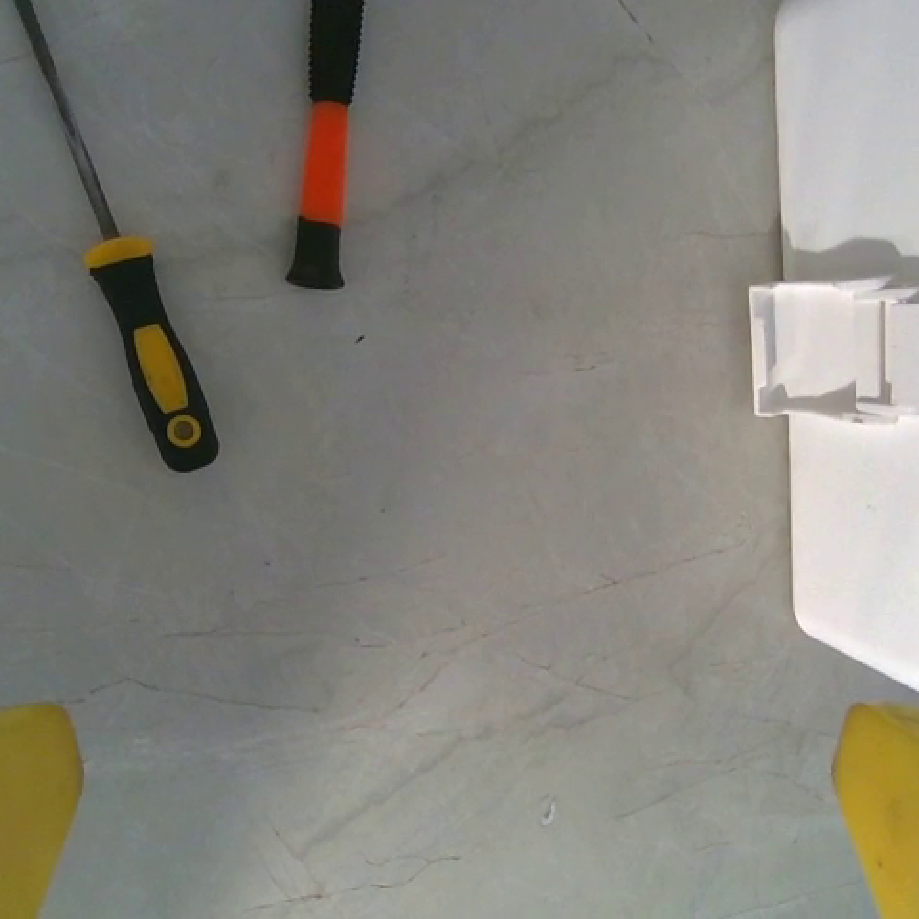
**Which is safer from a crop that removes the bottom part of the photo, the long screwdriver near (x=161, y=374) or the orange-and-black handle near (x=336, y=27)?**
the orange-and-black handle

**Which of the long screwdriver near (x=161, y=374) or the orange-and-black handle near (x=336, y=27) does not have the other one to its right, from the camera's view?**
the orange-and-black handle

**Rotate this image 180 degrees: would the orange-and-black handle near (x=336, y=27) then appear lower than the long screwdriver near (x=161, y=374)?**
yes

**Looking at this photo, which side of the long screwdriver near (x=161, y=374) holds the orange-and-black handle near (x=336, y=27), right or left?**
right

